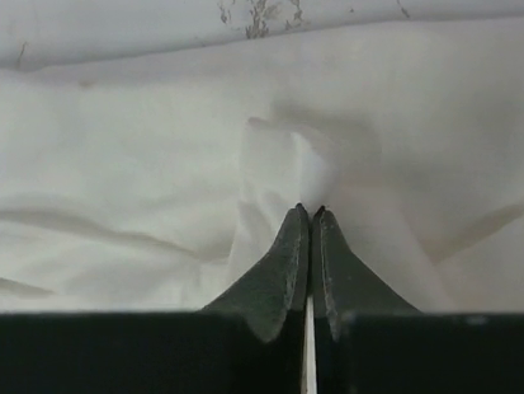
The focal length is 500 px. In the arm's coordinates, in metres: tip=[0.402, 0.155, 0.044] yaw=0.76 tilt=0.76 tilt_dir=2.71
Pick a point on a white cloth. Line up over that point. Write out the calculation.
White cloth: pixel (522, 164)
Spot straight below the gripper: (332, 205)
Error right in the image ≈ 0.059 m
Error up in the image ≈ 0.017 m
Image right, in the arm's axes = (cos(yaw), sin(yaw)) = (cos(0.76), sin(0.76)) = (0.725, 0.689)
Image up, in the arm's axes = (-sin(yaw), cos(yaw)) = (-0.689, 0.725)
Move = error right × image right + error up × image up = 0.059 × (0.725, 0.689) + 0.017 × (-0.689, 0.725) = (0.031, 0.053) m
New position = tip + move = (0.402, 0.155) + (0.031, 0.053) = (0.433, 0.208) m
Distance to move = √(0.031² + 0.053²) = 0.061 m
Lined up before moving (within 0.02 m)? 0.061 ≥ 0.02, so no
